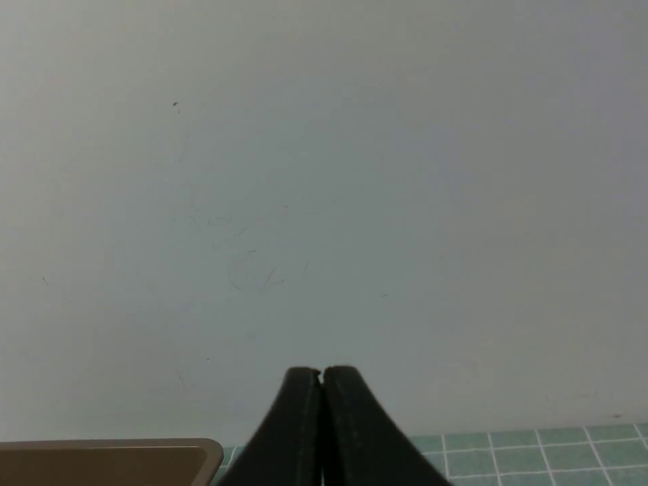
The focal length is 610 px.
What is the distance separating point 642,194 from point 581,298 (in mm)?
114

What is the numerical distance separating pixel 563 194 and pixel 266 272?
29.5 cm

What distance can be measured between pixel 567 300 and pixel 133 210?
44.4cm

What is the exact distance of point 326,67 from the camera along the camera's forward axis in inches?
21.81

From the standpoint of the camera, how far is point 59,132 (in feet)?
1.953

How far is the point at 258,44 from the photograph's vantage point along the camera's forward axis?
0.552 meters

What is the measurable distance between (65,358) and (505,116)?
0.536 metres

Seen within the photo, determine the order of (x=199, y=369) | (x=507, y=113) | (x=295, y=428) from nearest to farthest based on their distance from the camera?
(x=295, y=428) < (x=507, y=113) < (x=199, y=369)

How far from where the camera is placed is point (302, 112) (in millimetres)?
569

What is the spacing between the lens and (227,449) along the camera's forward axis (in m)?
0.718

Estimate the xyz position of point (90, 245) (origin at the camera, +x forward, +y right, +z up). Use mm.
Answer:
(635, -245, -2)

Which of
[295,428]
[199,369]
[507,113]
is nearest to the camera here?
[295,428]

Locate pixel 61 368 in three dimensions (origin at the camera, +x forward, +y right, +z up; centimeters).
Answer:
(69.6, -30.3, -14.5)

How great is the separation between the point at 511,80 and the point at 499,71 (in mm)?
13

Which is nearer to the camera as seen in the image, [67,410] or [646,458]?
[646,458]

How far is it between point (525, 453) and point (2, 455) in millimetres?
534

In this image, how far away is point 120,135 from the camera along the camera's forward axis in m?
0.591

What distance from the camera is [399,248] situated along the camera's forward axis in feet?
1.998

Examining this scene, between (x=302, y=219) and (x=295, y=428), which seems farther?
(x=302, y=219)

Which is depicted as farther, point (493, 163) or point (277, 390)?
point (277, 390)

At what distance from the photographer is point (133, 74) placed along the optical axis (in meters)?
0.569

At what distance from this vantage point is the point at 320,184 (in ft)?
1.938

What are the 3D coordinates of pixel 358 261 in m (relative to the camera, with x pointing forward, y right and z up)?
(0.617, 0.034, -0.019)
